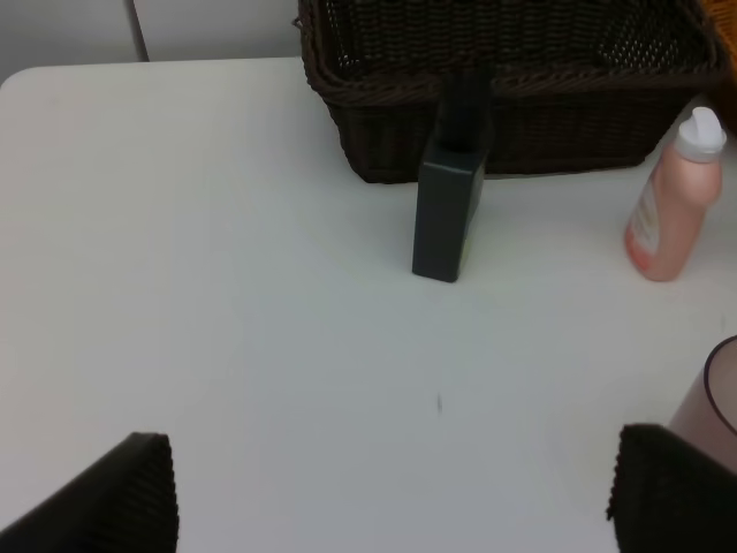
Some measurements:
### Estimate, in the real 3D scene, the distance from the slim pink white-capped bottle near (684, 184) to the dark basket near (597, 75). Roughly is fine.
0.10 m.

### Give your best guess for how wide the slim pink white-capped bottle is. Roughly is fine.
0.04 m.

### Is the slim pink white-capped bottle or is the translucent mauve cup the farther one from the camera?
The slim pink white-capped bottle.

